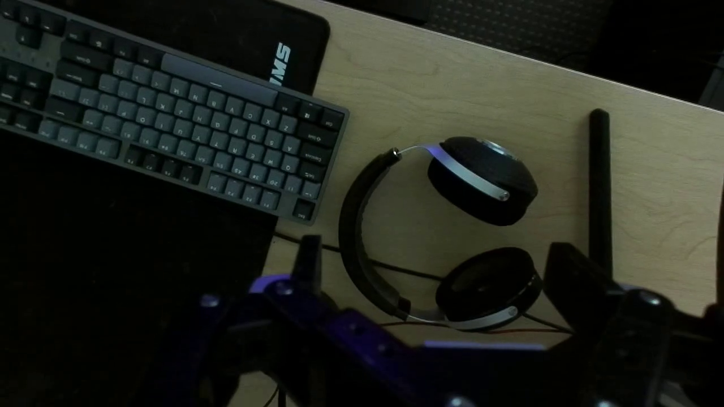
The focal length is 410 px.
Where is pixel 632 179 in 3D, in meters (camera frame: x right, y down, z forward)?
(0.308, -0.030, 0.472)

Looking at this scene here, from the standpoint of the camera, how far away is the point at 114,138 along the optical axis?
1.445 ft

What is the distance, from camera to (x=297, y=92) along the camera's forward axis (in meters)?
0.432

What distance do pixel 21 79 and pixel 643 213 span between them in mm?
695

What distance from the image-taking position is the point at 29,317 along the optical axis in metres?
0.496

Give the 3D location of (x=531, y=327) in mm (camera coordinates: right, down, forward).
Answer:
(208, 149, 508)

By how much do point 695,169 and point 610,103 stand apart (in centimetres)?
12.9

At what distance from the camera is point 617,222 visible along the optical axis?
0.483m

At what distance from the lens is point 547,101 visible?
452 mm

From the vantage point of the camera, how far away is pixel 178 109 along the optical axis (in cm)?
43.0

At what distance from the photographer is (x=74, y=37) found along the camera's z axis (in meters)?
0.424

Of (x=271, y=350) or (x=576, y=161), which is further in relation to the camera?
(x=576, y=161)

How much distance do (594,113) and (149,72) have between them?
471 mm

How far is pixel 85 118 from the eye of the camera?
43.2cm

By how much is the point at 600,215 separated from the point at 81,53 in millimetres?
577

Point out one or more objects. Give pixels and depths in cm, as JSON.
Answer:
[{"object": "wood-grained desk", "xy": [418, 96], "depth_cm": 44.9}]

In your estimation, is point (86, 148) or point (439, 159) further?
point (86, 148)
